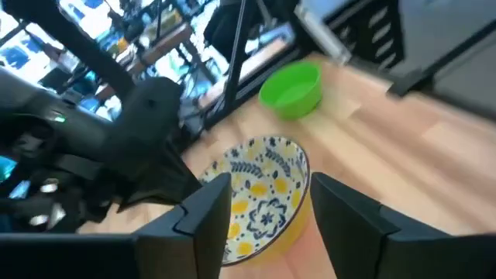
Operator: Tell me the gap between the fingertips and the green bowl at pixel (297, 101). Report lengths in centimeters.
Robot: 32.6
